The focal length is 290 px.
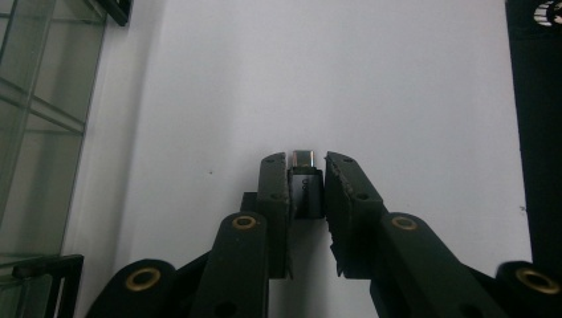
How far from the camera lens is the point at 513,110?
0.129m

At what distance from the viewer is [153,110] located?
11.9 cm

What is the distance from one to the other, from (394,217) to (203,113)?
85 mm

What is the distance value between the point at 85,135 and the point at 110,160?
0.015 meters

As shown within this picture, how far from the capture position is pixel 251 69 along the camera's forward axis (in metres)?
0.125

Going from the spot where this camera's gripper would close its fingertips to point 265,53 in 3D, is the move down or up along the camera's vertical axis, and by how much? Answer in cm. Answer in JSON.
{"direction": "up", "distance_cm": 5.4}

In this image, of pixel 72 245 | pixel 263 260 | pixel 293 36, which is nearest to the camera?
pixel 263 260

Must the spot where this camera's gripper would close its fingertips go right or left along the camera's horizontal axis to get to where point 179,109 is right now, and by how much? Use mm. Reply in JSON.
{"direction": "left", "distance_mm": 52}

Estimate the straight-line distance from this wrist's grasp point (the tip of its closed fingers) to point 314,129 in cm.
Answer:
2.2

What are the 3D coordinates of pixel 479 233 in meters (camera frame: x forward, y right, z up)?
(0.119, 0.083, -0.031)

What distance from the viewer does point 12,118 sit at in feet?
0.249

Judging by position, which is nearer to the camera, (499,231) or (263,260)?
(263,260)

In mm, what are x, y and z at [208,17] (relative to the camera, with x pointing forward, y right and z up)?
(128, -32, 63)

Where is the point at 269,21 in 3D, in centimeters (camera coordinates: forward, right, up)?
(12.9, -0.5, 6.2)

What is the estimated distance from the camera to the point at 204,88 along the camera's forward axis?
0.122 meters

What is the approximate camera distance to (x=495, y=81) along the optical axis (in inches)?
5.17

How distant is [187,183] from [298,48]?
0.248ft

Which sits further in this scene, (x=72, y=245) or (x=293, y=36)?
(x=293, y=36)

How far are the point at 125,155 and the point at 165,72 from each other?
0.127ft

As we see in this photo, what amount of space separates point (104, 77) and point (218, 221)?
0.253 ft

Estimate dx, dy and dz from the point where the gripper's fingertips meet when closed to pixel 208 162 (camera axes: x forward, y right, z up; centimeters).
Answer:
(0.3, -3.9, 0.6)

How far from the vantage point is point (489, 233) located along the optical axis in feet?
0.392

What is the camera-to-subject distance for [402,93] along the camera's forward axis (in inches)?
5.02

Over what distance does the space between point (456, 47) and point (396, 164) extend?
65mm

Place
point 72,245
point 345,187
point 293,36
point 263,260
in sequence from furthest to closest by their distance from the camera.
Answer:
1. point 293,36
2. point 72,245
3. point 345,187
4. point 263,260

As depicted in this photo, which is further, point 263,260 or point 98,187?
point 98,187

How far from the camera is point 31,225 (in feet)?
0.347
